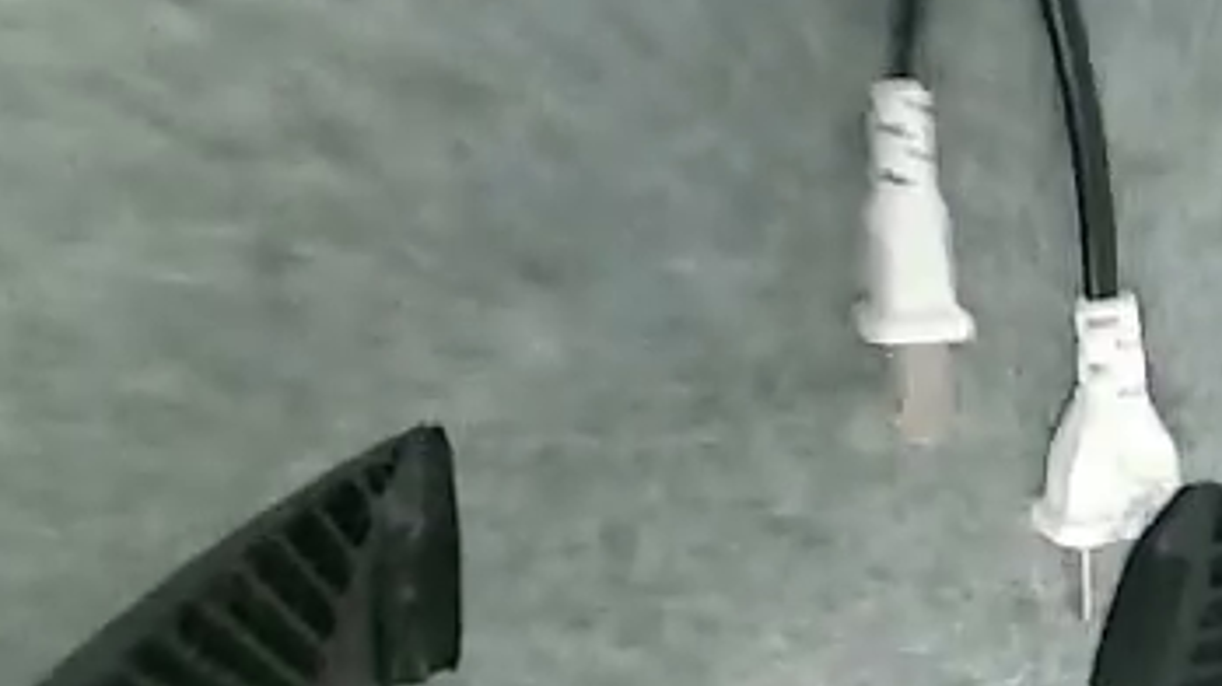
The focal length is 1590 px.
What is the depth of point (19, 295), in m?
0.220
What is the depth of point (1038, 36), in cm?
24.3
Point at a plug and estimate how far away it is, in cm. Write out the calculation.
Position in the image: (912, 316)
Edge pixels: (872, 103), (937, 436)
Span in pixels = sqrt((937 - 872)^2 + (436 - 103)^2) = 339 px
Real span: about 5.5 cm
Distance from the camera = focal length * real span / span in pixels = 1590 * 5.5 / 339 = 25.8 cm
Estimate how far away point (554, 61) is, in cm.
22.9
